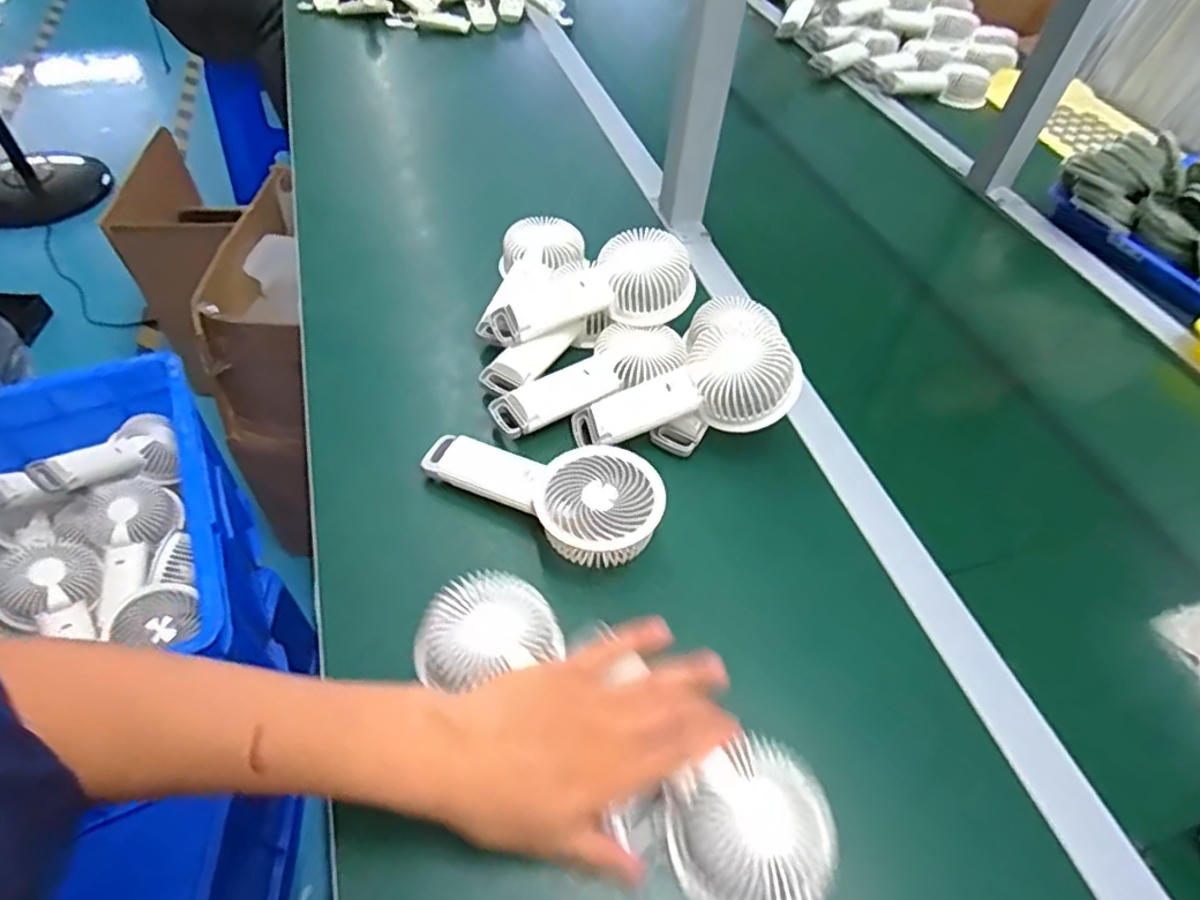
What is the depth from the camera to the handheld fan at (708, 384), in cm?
54.3
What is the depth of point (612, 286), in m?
0.556
